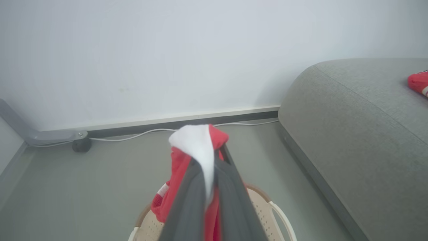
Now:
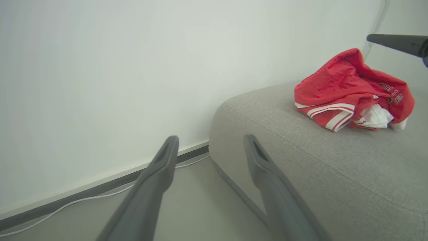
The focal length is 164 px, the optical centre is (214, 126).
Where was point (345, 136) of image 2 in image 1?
out of view
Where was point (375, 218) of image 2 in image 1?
out of view
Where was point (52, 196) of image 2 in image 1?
[144, 121]
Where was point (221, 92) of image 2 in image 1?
[308, 55]
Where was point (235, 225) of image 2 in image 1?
[289, 187]
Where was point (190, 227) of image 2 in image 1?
[247, 175]
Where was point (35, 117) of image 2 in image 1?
[146, 51]
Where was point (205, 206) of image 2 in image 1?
[264, 163]
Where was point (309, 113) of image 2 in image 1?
[423, 91]
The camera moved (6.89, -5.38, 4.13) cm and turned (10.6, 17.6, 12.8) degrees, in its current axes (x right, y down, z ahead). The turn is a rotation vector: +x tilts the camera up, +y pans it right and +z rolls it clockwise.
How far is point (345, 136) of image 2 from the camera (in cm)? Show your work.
Same point in image 1: out of view, so can't triangulate
Depth by eye ~ 34.5 cm
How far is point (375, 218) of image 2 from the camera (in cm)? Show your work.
Same point in image 1: out of view, so can't triangulate
Depth by eye ~ 24.6 cm
